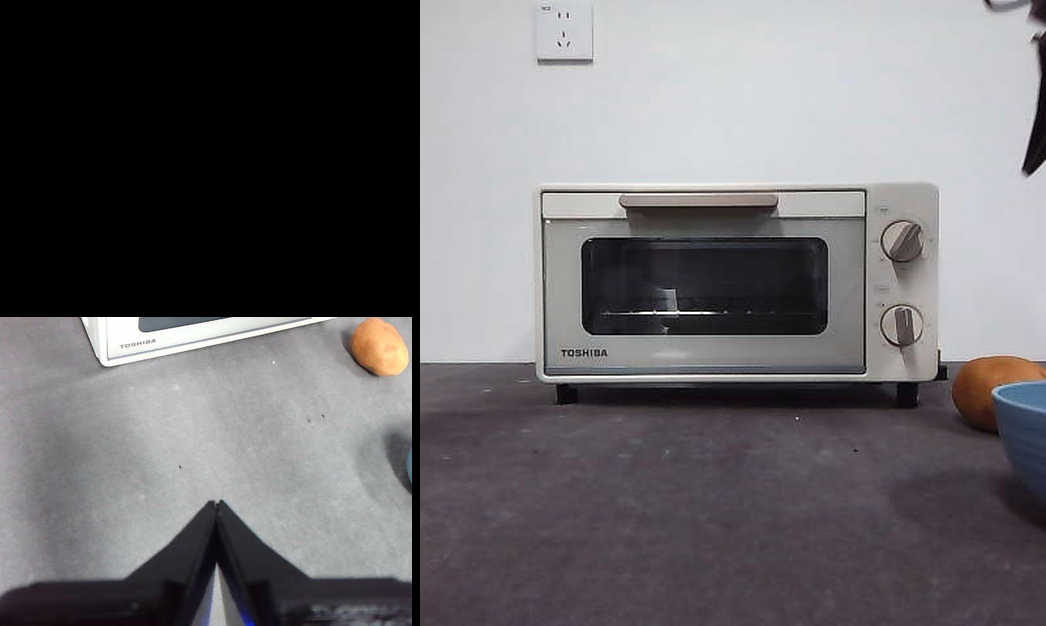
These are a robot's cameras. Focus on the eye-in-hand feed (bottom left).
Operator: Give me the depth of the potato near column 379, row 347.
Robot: 50.6 cm
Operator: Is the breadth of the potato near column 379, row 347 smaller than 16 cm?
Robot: Yes
